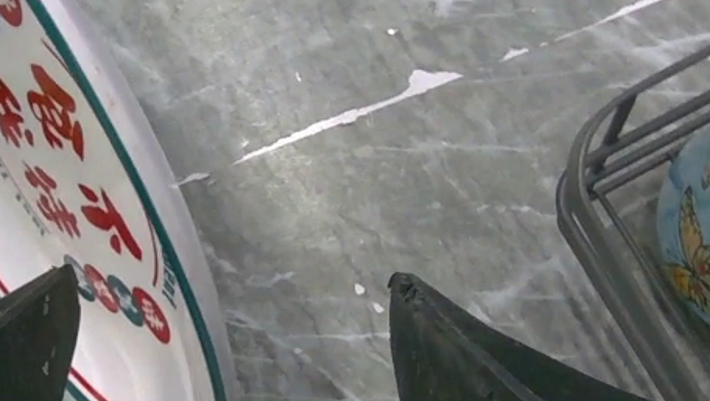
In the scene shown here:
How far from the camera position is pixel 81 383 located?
225 mm

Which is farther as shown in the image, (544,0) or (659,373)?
(544,0)

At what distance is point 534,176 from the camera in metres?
0.28

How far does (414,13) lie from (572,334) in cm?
14.6

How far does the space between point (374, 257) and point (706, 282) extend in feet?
0.38

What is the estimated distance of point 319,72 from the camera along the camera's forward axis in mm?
293

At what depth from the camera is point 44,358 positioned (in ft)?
0.40

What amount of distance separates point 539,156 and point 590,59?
0.149 feet

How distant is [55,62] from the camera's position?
5.69 inches

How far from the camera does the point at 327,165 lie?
0.29 meters

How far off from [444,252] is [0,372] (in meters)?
0.20

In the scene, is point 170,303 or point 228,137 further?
point 228,137

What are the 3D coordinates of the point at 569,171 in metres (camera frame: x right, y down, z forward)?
(0.084, -0.012, 0.285)

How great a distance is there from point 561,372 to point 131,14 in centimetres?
26.4

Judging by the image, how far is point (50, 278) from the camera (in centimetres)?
13.0

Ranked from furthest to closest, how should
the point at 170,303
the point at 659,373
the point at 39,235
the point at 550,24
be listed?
the point at 550,24
the point at 659,373
the point at 39,235
the point at 170,303

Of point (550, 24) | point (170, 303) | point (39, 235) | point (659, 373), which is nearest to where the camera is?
point (170, 303)

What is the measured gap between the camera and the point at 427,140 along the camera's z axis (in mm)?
288

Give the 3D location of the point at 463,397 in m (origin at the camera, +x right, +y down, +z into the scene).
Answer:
(0.015, 0.028, 0.099)

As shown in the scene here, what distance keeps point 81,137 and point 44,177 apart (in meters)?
0.04

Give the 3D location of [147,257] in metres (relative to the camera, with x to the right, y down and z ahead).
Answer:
(-0.052, 0.014, 0.165)

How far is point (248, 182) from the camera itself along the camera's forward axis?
0.29 m
